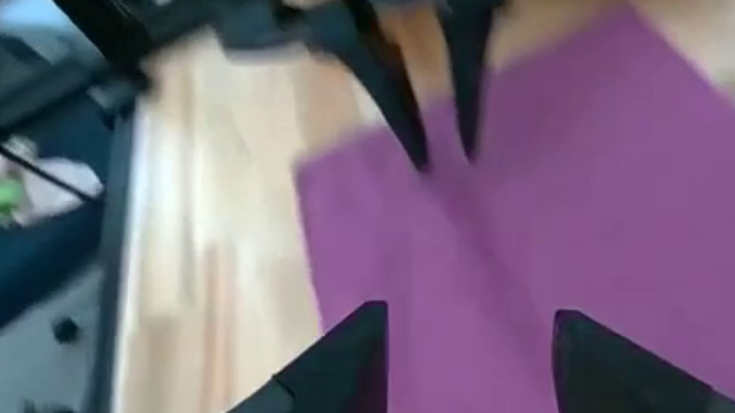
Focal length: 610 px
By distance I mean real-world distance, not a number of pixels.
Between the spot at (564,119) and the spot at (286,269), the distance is 17.5 cm.
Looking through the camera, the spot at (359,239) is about 33.5 cm away.
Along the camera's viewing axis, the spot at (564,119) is 32.3 cm out.
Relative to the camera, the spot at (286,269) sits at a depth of 34.5 cm.
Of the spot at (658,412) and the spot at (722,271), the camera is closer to the spot at (658,412).
